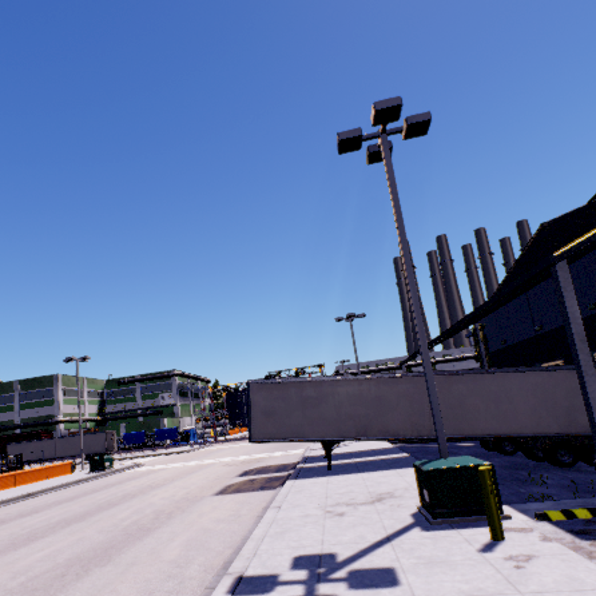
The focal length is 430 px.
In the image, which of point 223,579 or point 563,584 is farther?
point 223,579

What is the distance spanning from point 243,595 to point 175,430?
66276 millimetres

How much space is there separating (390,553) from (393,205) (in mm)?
8453

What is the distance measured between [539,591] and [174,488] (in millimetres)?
17450

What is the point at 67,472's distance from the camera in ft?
103

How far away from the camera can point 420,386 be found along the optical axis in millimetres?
18492

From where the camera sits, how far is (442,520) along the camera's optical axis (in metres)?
8.40

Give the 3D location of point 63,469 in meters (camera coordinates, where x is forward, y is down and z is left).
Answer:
(31.11, 13.94, 18.92)

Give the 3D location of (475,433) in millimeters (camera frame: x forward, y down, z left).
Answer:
(17842, 5702, -7138)

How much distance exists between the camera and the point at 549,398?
59.1 ft

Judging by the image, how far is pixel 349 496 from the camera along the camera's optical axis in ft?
39.2

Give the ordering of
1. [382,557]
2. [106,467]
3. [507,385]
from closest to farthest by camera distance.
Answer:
1. [382,557]
2. [507,385]
3. [106,467]

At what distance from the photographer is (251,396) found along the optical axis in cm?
1889

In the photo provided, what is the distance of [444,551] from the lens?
22.5 feet

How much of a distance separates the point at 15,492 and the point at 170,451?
28.9 meters

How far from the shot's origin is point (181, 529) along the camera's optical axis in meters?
10.9

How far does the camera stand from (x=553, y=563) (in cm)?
604

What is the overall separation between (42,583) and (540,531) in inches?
384

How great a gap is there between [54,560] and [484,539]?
31.2ft

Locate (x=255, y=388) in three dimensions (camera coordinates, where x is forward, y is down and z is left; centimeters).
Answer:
(1897, 423, 197)

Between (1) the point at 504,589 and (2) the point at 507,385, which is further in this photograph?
(2) the point at 507,385

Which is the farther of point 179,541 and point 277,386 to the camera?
point 277,386

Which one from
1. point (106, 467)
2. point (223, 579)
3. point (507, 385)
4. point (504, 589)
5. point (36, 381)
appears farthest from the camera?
point (36, 381)
